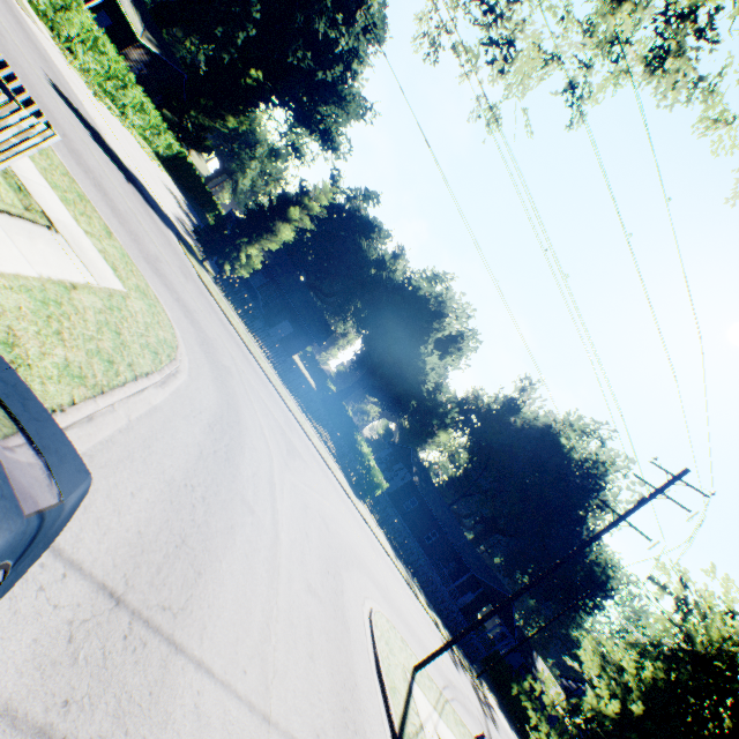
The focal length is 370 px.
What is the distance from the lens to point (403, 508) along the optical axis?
4169 centimetres

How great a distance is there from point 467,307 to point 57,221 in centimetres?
3857

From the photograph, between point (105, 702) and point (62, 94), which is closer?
point (105, 702)

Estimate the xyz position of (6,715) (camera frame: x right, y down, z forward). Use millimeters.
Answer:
(-2376, 2263, 2418)

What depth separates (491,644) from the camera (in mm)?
40688

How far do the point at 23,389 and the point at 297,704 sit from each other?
5.68 m

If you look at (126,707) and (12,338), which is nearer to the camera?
(126,707)

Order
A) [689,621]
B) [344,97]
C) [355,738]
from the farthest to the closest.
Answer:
[344,97] > [689,621] > [355,738]

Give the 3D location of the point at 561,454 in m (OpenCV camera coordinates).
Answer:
(30.75, 13.57, 59.09)

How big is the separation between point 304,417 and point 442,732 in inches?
627

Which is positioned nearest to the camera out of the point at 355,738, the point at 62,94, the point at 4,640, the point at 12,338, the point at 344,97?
the point at 4,640

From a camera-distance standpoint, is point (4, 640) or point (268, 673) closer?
point (4, 640)

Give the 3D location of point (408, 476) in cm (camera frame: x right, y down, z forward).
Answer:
(441, 1218, 4212)

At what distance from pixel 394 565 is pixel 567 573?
4899 centimetres

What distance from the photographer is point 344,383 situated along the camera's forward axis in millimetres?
77562

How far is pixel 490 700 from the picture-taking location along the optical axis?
2756 centimetres

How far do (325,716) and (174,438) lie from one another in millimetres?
5167

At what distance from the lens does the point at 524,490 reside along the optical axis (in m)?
58.8

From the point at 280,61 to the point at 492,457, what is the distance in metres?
63.7

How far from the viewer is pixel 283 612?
21.6 feet

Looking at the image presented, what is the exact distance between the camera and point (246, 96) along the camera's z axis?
41375mm

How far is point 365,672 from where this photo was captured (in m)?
8.51

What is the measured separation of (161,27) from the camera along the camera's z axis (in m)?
38.6
